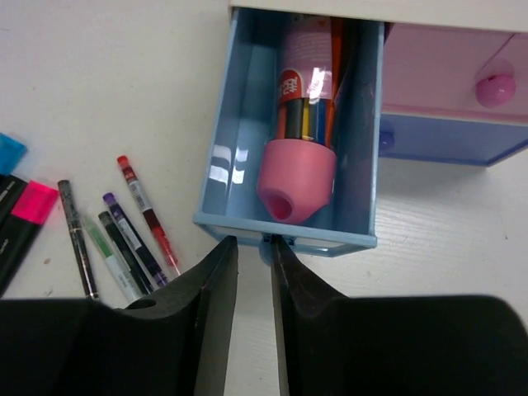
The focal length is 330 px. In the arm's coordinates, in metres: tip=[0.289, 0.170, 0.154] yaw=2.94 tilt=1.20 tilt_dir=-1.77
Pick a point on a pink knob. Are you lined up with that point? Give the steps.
Pink knob: pixel (496, 90)
Spot straight below the gripper: (254, 242)
Gap right in the image ~ 0.137 m
Gap up in the image ~ 0.088 m
Image right, in the arm's axes = (cos(yaw), sin(yaw)) = (cos(2.94), sin(2.94)) = (-0.980, 0.200)
Image up, in the arm's axes = (-sin(yaw), cos(yaw)) = (-0.200, -0.980)
Move = gap right * image right + gap up * image up = 0.137 * (-0.980, 0.200) + 0.088 * (-0.200, -0.980) = (-0.152, -0.059) m
Goal = tip + move = (0.289, 0.170) + (-0.152, -0.059) = (0.137, 0.111) m
Distance to move = sqrt((-0.152)**2 + (-0.059)**2) = 0.163 m
Lined up (within 0.02 m)? 0.163 >= 0.02, so no
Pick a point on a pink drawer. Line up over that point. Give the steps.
Pink drawer: pixel (435, 66)
Spot straight below the gripper: (254, 242)
Gap right in the image ~ 0.100 m
Gap up in the image ~ 0.098 m
Image right, in the arm's axes = (cos(yaw), sin(yaw)) = (cos(2.94), sin(2.94)) = (-0.980, 0.200)
Image up, in the arm's axes = (-sin(yaw), cos(yaw)) = (-0.200, -0.980)
Move = gap right * image right + gap up * image up = 0.100 * (-0.980, 0.200) + 0.098 * (-0.200, -0.980) = (-0.118, -0.076) m
Goal = tip + move = (0.289, 0.170) + (-0.118, -0.076) = (0.171, 0.094) m
Distance to move = sqrt((-0.118)**2 + (-0.076)**2) = 0.140 m
Lined up before moving (within 0.02 m)? 0.140 >= 0.02, so no
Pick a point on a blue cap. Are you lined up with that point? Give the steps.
Blue cap: pixel (11, 148)
Spot straight below the gripper: (254, 242)
Gap right in the image ~ -0.221 m
Gap up in the image ~ 0.108 m
Image right, in the arm's axes = (cos(yaw), sin(yaw)) = (cos(2.94), sin(2.94)) = (-0.980, 0.200)
Image up, in the arm's axes = (-sin(yaw), cos(yaw)) = (-0.200, -0.980)
Move = gap right * image right + gap up * image up = -0.221 * (-0.980, 0.200) + 0.108 * (-0.200, -0.980) = (0.195, -0.150) m
Goal = tip + move = (0.289, 0.170) + (0.195, -0.150) = (0.484, 0.020) m
Distance to move = sqrt(0.195**2 + (-0.150)**2) = 0.246 m
Lined up (within 0.02 m)? 0.246 >= 0.02, so no
